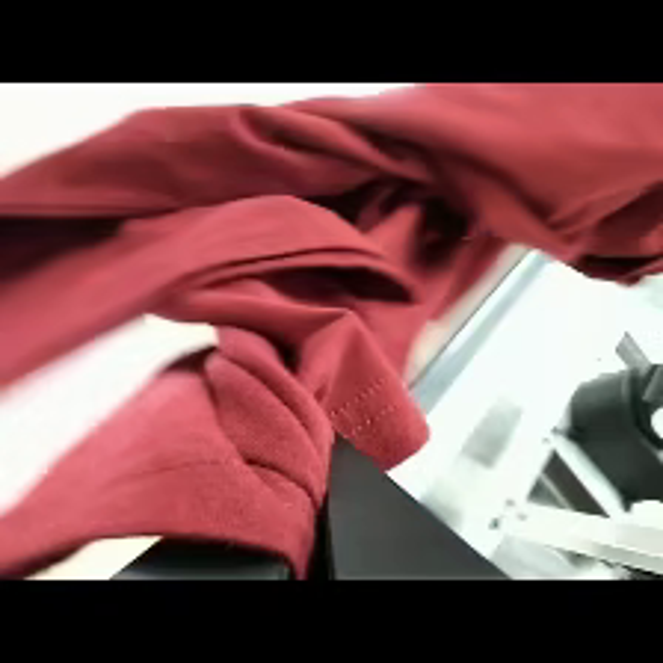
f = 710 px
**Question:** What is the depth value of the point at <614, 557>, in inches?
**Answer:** About 20.3 inches.

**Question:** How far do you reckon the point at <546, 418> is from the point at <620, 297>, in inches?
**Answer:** About 10.6 inches.

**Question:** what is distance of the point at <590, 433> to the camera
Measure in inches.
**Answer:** About 28.8 inches.

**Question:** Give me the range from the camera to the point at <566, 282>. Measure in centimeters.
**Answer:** About 86.3 centimeters.

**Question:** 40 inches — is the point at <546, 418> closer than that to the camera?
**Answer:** Yes.

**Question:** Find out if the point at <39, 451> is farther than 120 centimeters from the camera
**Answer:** No.

